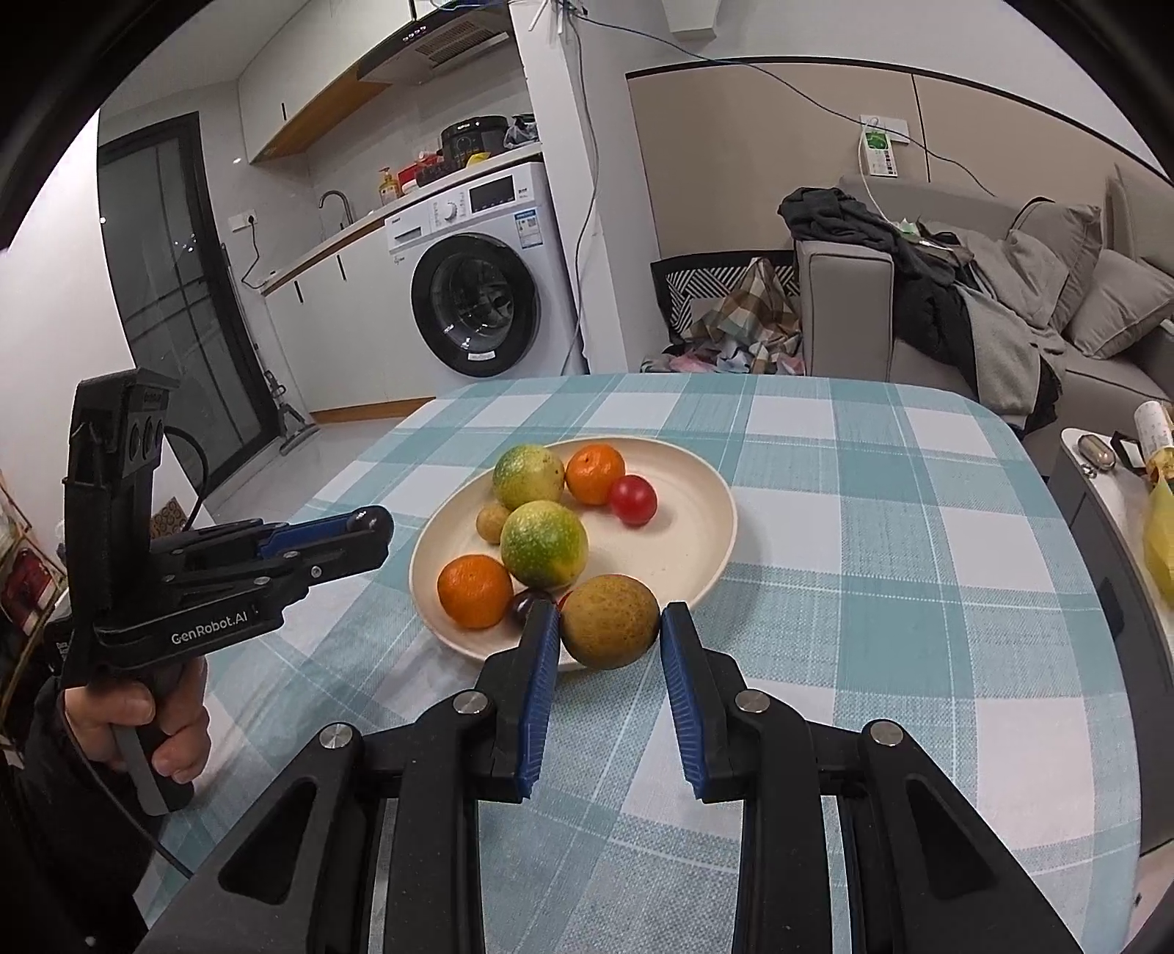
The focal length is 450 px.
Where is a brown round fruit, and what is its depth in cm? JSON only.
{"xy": [610, 621], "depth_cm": 11.4}
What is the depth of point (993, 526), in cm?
21.7
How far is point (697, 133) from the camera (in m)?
1.127
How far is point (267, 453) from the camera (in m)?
1.878
